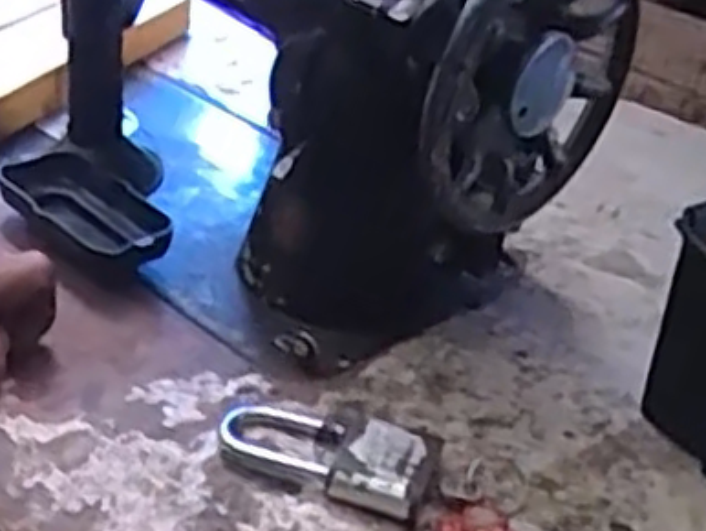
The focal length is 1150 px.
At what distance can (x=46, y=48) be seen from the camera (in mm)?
1100

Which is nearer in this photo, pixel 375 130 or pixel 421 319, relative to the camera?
pixel 375 130

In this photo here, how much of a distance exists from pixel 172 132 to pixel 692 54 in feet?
1.461

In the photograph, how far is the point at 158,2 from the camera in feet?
2.810

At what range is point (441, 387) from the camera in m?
0.536

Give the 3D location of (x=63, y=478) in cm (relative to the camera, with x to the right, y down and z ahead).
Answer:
(-11.6, 8.5, 45.1)

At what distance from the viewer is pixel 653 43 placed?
3.223 feet

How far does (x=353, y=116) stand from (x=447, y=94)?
7.9 centimetres

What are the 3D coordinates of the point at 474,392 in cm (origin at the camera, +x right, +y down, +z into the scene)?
(5.5, 5.8, 53.3)

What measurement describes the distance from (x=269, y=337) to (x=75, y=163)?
0.164m

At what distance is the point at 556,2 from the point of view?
1.603 feet

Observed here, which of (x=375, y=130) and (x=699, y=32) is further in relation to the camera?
(x=699, y=32)

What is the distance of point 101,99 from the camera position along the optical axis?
64.7 cm

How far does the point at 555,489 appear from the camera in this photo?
0.482 m

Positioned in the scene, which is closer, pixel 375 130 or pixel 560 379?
pixel 375 130

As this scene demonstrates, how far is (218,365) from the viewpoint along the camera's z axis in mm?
529

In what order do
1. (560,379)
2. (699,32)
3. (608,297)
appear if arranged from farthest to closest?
(699,32) → (608,297) → (560,379)

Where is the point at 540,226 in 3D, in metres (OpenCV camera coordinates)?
(0.106, -0.023, 0.672)

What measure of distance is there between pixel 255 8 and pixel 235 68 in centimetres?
29.1

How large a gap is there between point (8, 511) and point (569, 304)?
1.017 feet

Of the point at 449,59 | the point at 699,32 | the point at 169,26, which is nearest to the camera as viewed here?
the point at 449,59

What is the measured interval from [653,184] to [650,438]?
0.899 ft

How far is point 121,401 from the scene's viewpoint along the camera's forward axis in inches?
19.53
